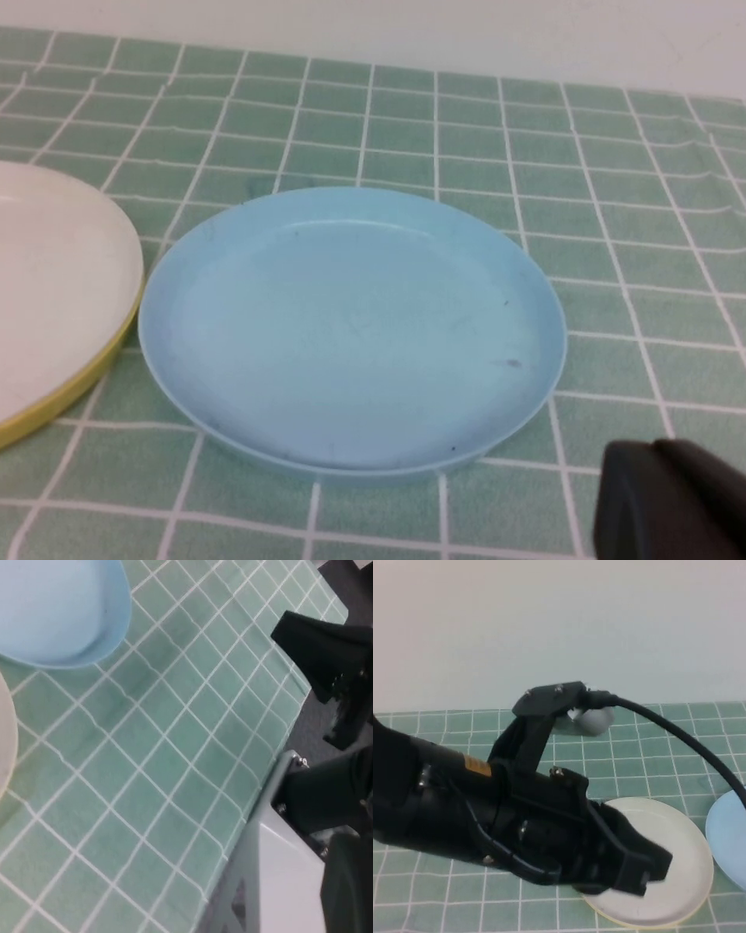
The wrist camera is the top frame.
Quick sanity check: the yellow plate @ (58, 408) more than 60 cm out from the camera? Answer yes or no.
no
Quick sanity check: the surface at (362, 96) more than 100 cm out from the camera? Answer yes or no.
no
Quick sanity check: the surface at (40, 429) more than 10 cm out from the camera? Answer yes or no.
yes
